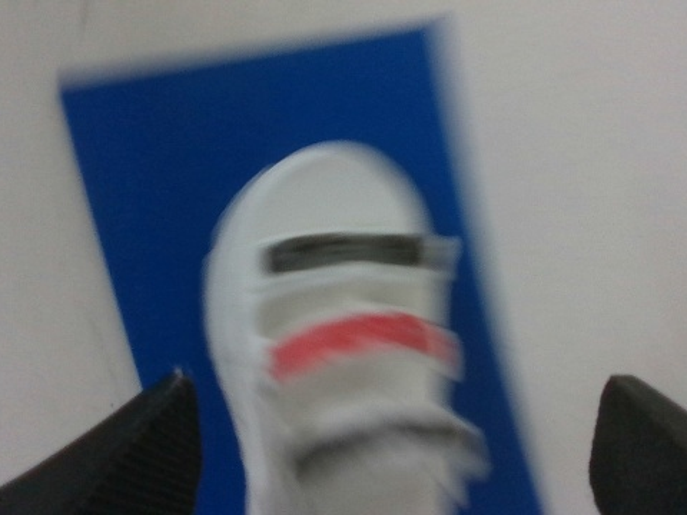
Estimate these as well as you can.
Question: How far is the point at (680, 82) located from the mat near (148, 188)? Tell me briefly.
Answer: From the point at (680, 82) to the mat near (148, 188) it is 7.2 in.

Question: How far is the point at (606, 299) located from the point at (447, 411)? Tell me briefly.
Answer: From the point at (606, 299) to the point at (447, 411) it is 2.6 in.

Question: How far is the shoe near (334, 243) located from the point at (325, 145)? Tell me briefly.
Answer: From the shoe near (334, 243) to the point at (325, 145) it is 1.2 in.

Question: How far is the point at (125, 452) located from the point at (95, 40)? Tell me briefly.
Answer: From the point at (125, 452) to the point at (95, 40) it is 4.3 in.

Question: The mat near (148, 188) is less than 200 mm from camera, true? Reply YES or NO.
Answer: YES

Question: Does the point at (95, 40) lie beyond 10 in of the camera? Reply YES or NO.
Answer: NO

